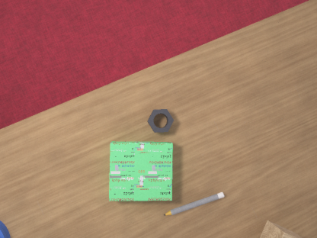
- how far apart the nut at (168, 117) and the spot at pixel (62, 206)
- approximately 232 millimeters
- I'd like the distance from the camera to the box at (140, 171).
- approximately 429 millimeters
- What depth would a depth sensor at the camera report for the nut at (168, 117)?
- approximately 444 millimeters
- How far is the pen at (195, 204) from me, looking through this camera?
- approximately 457 millimeters
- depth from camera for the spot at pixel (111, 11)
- approximately 1403 millimeters
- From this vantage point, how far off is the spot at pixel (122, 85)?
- approximately 459 millimeters
